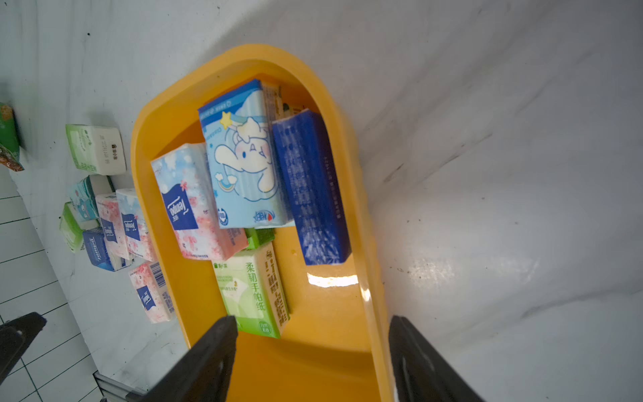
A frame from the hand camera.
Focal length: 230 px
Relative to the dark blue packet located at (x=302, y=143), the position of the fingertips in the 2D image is lower.
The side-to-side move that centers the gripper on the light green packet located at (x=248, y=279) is 5.1 centimetres left.
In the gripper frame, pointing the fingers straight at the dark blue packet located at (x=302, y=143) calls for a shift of 0.6 centimetres left and 6.3 centimetres up.
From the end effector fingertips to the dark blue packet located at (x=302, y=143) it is 7.8 centimetres.
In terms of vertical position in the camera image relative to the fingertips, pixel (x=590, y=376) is further down.
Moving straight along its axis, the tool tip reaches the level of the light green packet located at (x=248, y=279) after 6.8 centimetres.
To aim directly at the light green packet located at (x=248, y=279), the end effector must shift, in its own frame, down.
